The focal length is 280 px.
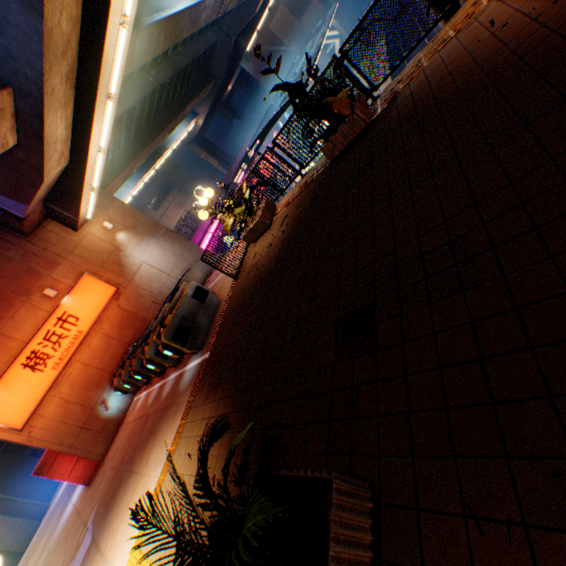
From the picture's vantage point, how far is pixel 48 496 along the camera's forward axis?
2683cm

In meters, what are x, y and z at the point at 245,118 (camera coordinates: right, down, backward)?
(-7.12, -31.07, -53.59)

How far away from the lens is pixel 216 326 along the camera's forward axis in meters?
7.69

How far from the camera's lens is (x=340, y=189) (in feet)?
17.8

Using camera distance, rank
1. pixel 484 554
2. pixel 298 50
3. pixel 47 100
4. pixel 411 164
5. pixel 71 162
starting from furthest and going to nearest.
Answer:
pixel 298 50 → pixel 71 162 → pixel 47 100 → pixel 411 164 → pixel 484 554

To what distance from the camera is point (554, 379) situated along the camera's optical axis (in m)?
1.57

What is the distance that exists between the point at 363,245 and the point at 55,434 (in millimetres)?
13819

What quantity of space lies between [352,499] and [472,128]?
150 inches

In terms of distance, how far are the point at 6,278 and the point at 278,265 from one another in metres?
13.2

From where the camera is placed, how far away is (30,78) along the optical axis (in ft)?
24.7

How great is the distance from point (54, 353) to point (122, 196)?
19533 mm

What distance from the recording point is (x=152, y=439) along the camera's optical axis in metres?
7.32

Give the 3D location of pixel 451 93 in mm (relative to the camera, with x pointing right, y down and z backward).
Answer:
(2321, -2613, -3898)

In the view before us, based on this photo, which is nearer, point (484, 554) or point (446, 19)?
point (484, 554)

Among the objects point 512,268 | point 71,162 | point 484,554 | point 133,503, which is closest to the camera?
point 484,554

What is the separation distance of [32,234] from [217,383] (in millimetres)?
13791

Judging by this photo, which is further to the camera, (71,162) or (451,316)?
(71,162)

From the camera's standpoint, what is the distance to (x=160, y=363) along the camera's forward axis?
28.9 feet

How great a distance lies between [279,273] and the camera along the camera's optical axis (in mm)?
5809

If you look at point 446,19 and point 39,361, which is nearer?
point 446,19

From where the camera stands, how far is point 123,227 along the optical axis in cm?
1616

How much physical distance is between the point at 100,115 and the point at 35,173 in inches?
123

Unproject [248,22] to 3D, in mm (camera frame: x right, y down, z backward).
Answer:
(-3765, -28070, -30500)
